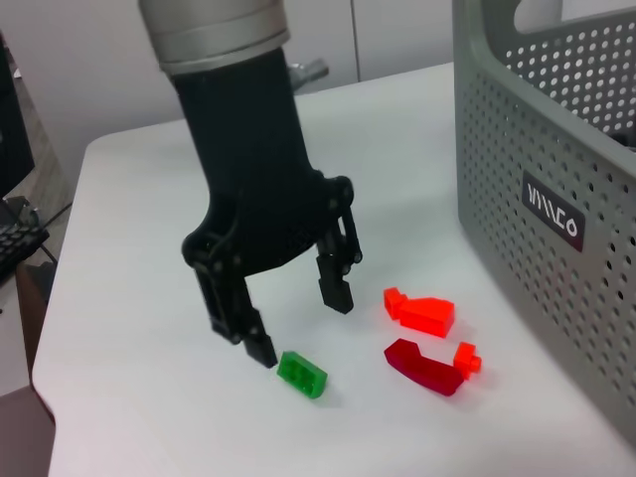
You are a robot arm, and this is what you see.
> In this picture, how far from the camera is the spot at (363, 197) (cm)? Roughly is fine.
About 54 cm from the camera.
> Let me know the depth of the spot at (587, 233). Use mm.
That's 279 mm.
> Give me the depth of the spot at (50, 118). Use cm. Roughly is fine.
Its depth is about 74 cm.
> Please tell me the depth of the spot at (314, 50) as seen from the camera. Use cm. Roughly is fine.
I'd estimate 74 cm.
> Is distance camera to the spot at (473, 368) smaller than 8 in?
No.
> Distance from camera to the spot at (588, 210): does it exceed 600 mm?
No.
